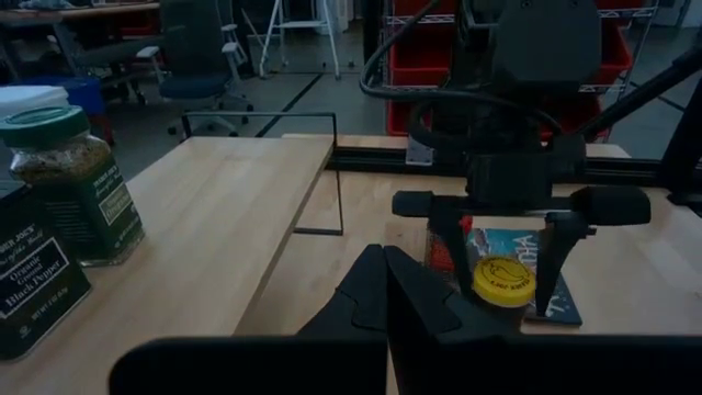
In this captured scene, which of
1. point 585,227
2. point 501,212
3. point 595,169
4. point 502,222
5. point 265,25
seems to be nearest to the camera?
point 585,227

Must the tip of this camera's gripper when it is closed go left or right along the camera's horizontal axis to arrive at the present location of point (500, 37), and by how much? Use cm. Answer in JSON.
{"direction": "right", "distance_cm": 8.2}

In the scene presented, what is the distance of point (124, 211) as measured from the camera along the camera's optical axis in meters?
0.260

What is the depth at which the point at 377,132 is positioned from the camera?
288.5 cm

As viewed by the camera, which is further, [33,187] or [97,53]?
[97,53]

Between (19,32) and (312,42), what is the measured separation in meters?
3.483

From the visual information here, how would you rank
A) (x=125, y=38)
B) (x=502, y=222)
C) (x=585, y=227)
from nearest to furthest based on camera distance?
(x=585, y=227) < (x=502, y=222) < (x=125, y=38)

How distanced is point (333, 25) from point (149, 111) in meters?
3.031

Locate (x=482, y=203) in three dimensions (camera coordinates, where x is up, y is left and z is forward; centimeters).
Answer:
(-0.2, -10.4, 28.7)

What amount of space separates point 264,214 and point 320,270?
0.566 ft

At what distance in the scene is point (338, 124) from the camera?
3.071 metres

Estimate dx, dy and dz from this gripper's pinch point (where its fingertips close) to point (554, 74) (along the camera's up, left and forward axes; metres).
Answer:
(0.095, -0.110, 0.101)

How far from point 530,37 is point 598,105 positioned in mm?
1952

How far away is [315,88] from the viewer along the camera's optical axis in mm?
4167

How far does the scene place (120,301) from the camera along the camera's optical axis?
0.740 feet

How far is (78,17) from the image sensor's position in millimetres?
2742

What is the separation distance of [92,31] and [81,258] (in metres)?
3.779

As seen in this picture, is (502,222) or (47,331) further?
(502,222)

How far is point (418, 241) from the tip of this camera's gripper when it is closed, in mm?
393

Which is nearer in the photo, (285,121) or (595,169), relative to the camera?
(595,169)

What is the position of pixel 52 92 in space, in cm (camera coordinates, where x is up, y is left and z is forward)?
(64.4, 179.8, 209.3)

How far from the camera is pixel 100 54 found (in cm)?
287.5

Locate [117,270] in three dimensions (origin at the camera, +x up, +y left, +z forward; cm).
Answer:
(-5.0, 16.7, 25.0)

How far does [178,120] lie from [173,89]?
0.706m

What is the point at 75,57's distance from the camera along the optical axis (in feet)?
9.224

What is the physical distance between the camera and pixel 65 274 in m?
0.221

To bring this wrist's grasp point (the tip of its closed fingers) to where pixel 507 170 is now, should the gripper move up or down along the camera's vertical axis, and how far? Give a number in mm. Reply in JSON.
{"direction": "up", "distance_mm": 40}
